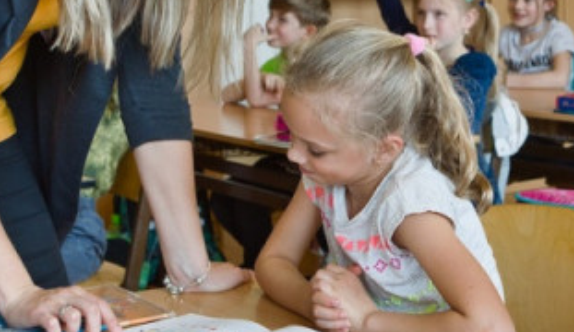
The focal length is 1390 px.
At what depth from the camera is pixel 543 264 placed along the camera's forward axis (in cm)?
205

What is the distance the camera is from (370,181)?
195 centimetres

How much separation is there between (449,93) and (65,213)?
0.62 metres

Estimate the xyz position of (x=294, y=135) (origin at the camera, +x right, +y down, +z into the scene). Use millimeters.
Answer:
(11, -42, 1928)

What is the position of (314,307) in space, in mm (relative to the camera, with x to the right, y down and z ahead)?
(37, 184, 1816)

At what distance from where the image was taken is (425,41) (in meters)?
2.06

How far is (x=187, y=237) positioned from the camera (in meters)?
2.04

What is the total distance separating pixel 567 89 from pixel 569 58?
138mm

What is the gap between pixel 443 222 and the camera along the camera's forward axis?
1.84 m

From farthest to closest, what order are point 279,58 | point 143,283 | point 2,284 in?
point 279,58
point 143,283
point 2,284

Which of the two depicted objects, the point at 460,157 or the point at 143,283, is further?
the point at 143,283

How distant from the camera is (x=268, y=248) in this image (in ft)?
6.74

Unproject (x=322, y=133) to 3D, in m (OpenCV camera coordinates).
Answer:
(0.05, -0.04, 1.90)

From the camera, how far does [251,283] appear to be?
2.10 meters

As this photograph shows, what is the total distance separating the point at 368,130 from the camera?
191cm

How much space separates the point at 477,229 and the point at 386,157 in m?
0.16

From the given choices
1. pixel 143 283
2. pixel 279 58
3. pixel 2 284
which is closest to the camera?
pixel 2 284

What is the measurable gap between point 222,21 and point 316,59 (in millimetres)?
142

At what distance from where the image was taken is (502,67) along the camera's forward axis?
452 cm

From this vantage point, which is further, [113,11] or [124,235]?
[124,235]

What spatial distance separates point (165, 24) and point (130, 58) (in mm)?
85

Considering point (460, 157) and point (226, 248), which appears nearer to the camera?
point (460, 157)

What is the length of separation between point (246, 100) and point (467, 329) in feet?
9.92
